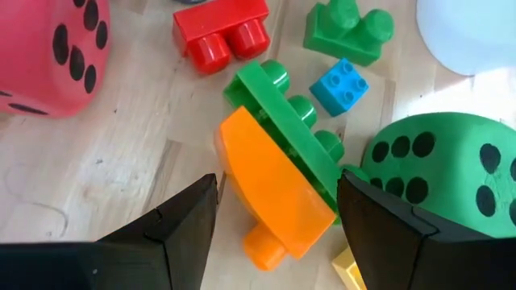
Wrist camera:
camera range to the long green brick near (x=294, y=121): 168 mm
true width of the small blue brick near (x=339, y=84): 37 mm
camera-nearest of the small blue brick near (x=339, y=84) and the orange brick near (x=274, y=189): the orange brick
the long green brick near (x=294, y=121) distance from the orange brick near (x=274, y=189): 45 mm
farther of the red brick near (x=219, y=32) and the small green brick near (x=351, y=30): the small green brick
